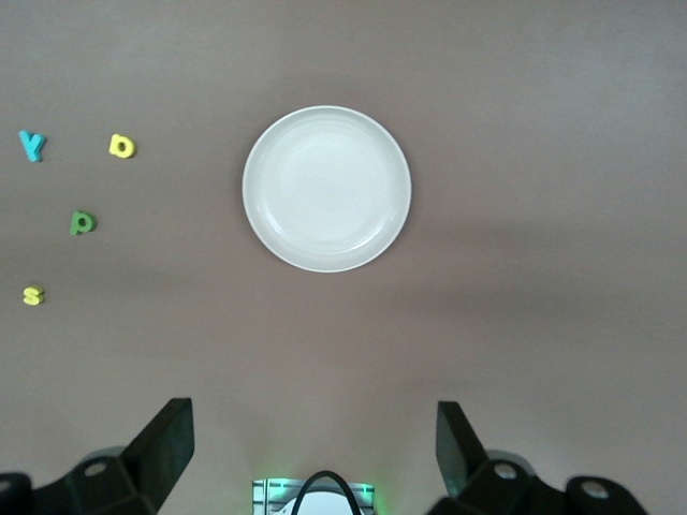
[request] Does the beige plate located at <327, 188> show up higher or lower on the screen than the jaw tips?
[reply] higher
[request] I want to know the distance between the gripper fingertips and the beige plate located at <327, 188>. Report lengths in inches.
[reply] 14.8
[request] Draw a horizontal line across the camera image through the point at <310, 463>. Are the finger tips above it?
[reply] yes
